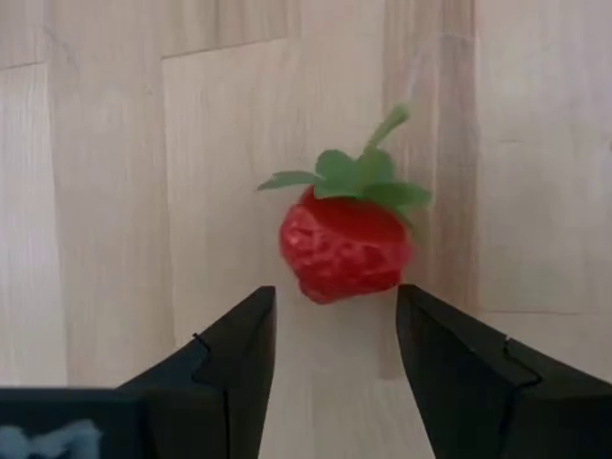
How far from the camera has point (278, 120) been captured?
0.405ft

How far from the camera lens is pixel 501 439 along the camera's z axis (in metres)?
0.060

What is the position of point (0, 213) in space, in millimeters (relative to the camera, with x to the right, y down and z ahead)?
(-116, -6, 152)

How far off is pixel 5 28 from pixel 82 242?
84 mm

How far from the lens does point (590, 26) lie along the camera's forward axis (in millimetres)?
102

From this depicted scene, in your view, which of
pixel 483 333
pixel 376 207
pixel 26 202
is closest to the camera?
pixel 483 333

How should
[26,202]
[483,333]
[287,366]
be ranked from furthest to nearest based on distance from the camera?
[26,202], [287,366], [483,333]

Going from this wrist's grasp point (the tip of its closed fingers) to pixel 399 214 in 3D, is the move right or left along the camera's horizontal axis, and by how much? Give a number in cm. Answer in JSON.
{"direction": "right", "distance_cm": 1.9}

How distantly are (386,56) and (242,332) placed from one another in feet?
0.276

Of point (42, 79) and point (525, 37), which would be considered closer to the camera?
point (525, 37)

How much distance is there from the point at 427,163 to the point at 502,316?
0.046 meters

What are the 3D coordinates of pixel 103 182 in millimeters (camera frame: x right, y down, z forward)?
(-70, -16, 140)

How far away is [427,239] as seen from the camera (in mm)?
115

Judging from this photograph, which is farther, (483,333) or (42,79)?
(42,79)

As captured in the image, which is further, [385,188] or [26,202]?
[26,202]

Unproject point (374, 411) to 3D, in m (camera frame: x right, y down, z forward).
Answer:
(0.020, 0.054, 0.122)

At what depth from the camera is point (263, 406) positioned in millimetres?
86

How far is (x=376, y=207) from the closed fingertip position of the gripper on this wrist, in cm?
2.7

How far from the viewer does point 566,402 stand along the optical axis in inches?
1.88

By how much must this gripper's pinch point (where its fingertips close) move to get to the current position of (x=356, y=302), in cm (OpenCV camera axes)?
(0.7, 0.2, 1.2)

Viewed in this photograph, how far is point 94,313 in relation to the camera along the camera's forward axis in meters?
0.144

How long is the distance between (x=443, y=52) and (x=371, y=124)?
0.026 meters

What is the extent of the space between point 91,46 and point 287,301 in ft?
0.358

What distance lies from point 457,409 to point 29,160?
15.9cm

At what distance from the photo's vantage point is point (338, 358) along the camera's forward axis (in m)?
0.123

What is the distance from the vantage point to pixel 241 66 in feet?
0.411

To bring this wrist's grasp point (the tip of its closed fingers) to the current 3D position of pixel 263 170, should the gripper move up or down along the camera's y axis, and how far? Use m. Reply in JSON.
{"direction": "up", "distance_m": 0.037}
